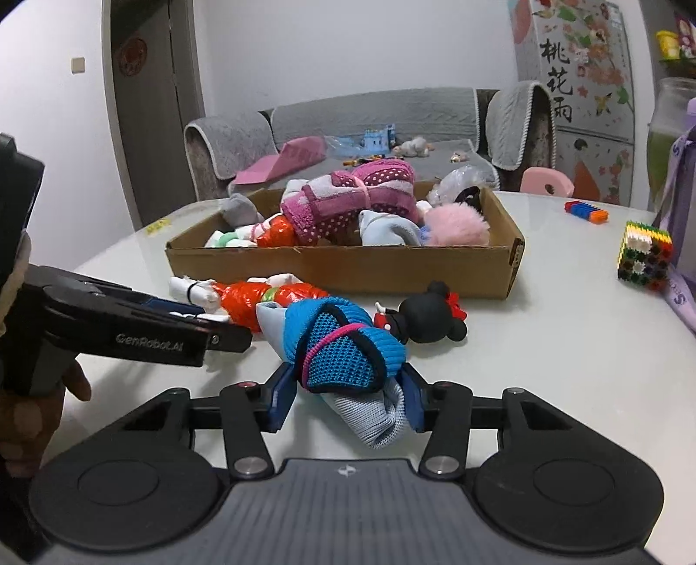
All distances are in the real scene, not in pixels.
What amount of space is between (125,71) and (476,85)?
2.443 meters

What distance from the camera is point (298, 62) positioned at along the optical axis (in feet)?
5.044

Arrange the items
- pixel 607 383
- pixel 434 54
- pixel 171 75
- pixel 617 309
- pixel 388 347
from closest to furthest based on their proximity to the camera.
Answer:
pixel 388 347, pixel 607 383, pixel 617 309, pixel 434 54, pixel 171 75

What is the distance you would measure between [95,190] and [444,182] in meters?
1.598

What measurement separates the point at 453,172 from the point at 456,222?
11.3 cm

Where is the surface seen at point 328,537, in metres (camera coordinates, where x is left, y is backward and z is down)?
(0.003, -0.039, 0.036)

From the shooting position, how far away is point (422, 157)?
1264mm

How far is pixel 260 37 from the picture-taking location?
57.81 inches

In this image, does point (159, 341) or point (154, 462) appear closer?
point (154, 462)

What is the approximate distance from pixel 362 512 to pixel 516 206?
19.42 inches

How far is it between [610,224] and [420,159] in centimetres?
100.7

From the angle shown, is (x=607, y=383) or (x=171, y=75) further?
(x=171, y=75)

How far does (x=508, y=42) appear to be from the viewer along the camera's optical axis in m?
1.177

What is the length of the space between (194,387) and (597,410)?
0.808ft

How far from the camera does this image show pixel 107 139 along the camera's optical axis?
1.129 meters

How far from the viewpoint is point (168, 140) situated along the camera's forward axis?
1.822 meters

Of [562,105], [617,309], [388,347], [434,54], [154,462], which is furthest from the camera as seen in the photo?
[434,54]

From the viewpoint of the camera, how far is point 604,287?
22.7 centimetres

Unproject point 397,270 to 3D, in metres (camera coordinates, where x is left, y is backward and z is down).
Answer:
(-0.035, -0.227, -0.018)

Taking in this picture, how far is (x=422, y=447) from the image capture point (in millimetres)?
138

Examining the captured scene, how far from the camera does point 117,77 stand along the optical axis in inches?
60.79

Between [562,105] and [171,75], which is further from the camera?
[171,75]

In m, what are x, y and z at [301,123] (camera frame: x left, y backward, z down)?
(0.269, -1.635, -0.985)
